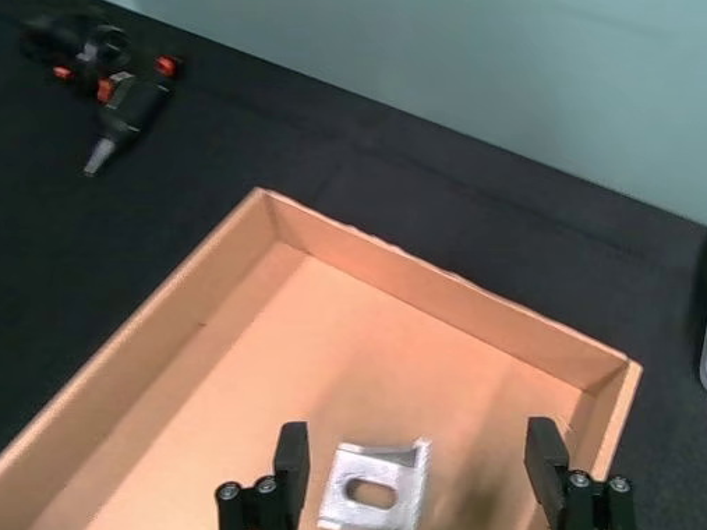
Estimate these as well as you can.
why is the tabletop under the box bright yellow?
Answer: It isn't yellow; the surface under the box is black or very dark.
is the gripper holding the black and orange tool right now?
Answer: No, the black and orange tool is lying on the dark surface away from the gripper.
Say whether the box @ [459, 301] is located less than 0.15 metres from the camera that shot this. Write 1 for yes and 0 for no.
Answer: 0
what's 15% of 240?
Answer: 15% of 240 is 36.
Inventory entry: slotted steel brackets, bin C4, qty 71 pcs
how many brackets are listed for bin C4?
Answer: The entry lists 71 pcs.
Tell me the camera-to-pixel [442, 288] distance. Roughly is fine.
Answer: 0.26 metres
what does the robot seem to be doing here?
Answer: It looks like the gripper is picking a metal bracket out of the box or placing it in there.
